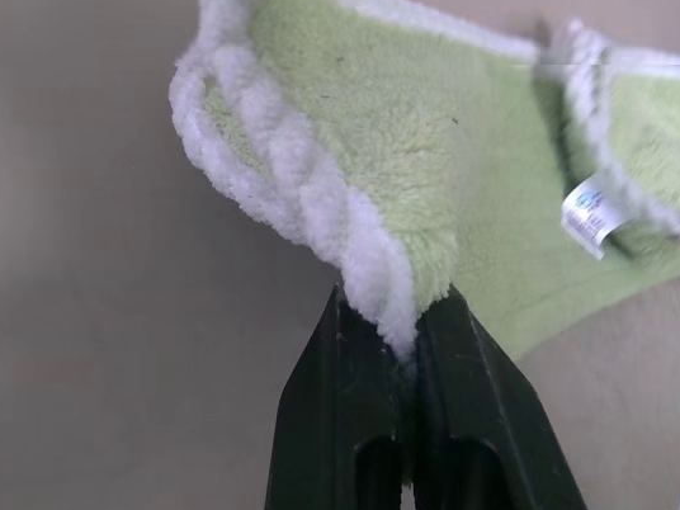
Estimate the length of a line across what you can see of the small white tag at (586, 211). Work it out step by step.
Actual span ≈ 2.2 cm
Opposite edges: (569, 194), (609, 234)
Span in the image = sqrt((609 - 569)^2 + (234 - 194)^2) = 57 px
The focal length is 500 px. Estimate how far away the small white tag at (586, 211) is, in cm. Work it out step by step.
Distance = focal length * actual span / span in the image = 500 * 2.2 / 57 = 19.3 cm
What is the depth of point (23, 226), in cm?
10.0
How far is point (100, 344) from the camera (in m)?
0.10
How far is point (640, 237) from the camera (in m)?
0.19
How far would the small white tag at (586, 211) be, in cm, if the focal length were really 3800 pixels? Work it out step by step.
Distance = focal length * actual span / span in the image = 3800 * 2.2 / 57 = 146.7 cm
